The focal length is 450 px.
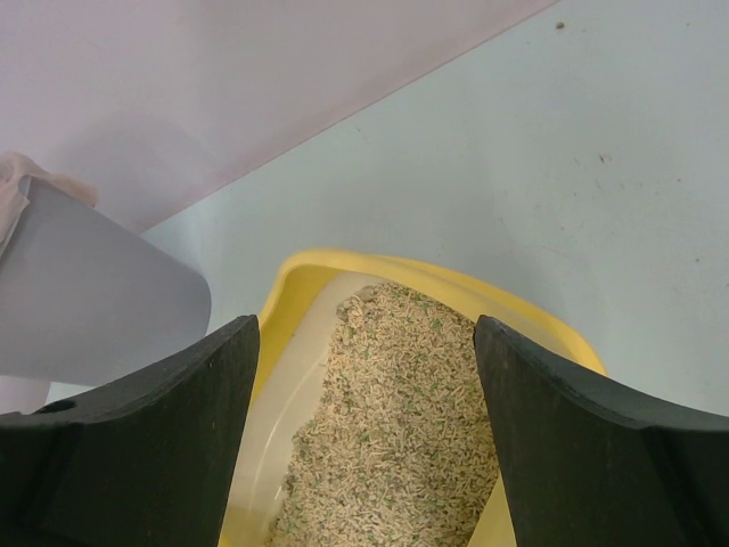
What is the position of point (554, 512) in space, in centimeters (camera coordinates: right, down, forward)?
(3.7, 4.7, 8.8)

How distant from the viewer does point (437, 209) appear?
0.49 meters

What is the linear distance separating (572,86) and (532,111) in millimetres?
46

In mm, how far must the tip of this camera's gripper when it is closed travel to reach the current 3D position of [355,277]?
260

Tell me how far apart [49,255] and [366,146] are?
1.287ft

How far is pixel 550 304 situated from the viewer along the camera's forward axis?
386mm

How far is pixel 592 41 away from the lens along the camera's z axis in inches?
18.86

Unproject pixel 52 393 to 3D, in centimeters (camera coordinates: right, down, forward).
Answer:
(-57.4, 21.1, 79.8)

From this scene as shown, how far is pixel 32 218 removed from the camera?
455 mm

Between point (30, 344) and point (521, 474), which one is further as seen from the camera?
point (30, 344)

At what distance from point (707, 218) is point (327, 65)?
0.46 metres

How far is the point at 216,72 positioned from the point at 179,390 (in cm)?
59.8

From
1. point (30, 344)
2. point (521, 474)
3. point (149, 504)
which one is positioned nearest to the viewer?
point (149, 504)

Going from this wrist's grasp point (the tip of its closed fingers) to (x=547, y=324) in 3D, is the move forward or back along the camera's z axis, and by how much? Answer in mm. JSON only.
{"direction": "forward", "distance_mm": 149}

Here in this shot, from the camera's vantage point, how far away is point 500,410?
0.403 ft

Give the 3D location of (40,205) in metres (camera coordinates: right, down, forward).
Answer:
(-0.349, -0.076, 0.467)

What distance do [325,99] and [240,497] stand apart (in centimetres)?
51.0

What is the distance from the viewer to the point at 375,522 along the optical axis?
1.198 ft

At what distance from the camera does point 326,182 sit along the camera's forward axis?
0.62 metres

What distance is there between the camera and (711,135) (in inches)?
14.66

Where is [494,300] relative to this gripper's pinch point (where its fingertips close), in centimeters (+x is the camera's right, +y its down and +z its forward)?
(8.4, -0.1, 14.5)

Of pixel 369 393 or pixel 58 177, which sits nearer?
pixel 369 393

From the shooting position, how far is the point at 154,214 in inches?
32.59

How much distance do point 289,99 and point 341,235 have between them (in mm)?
222

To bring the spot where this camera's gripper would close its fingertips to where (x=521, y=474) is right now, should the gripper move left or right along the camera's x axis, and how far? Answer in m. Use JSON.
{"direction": "right", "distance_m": 0.038}

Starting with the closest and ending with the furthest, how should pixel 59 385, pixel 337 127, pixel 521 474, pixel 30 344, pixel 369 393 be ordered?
pixel 521 474 < pixel 369 393 < pixel 30 344 < pixel 337 127 < pixel 59 385

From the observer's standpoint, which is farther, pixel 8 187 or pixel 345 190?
pixel 345 190
